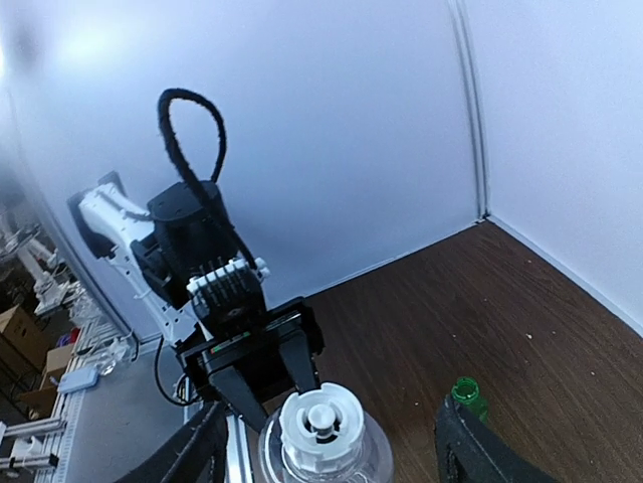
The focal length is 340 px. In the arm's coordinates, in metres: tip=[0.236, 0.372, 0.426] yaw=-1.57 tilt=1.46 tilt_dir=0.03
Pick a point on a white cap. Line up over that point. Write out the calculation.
White cap: at (323, 420)
Where the gripper would land: (350, 455)
Error right in the image ≈ -0.008 m
Error up in the image ≈ 0.011 m
Image right, in the arm's axes = (cos(yaw), sin(yaw)) = (cos(-1.57), sin(-1.57)) = (0.001, -1.000)
Image up, in the arm's axes = (-sin(yaw), cos(yaw)) = (1.000, 0.001)
Move = error right × image right + error up × image up = -0.008 × (0.001, -1.000) + 0.011 × (1.000, 0.001) = (0.011, 0.008) m
New position = tip + move = (0.236, 0.372) + (0.011, 0.008) = (0.247, 0.380) m
Distance to move = √(0.011² + 0.008²) = 0.014 m
Lined up before the move (within 0.02 m)? 0.014 < 0.02, so yes
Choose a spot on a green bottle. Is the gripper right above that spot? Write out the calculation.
Green bottle: at (465, 391)
Where the gripper would land: (350, 455)
Error right in the image ≈ 0.095 m
Error up in the image ≈ 0.156 m
Image right, in the arm's axes = (cos(yaw), sin(yaw)) = (cos(-1.57), sin(-1.57)) = (0.001, -1.000)
Image up, in the arm's axes = (-sin(yaw), cos(yaw)) = (1.000, 0.001)
Move = error right × image right + error up × image up = 0.095 × (0.001, -1.000) + 0.156 × (1.000, 0.001) = (0.156, -0.095) m
New position = tip + move = (0.236, 0.372) + (0.156, -0.095) = (0.392, 0.277) m
Distance to move = √(0.156² + (-0.095)²) = 0.183 m
Lined up (within 0.02 m)? 0.183 ≥ 0.02, so no
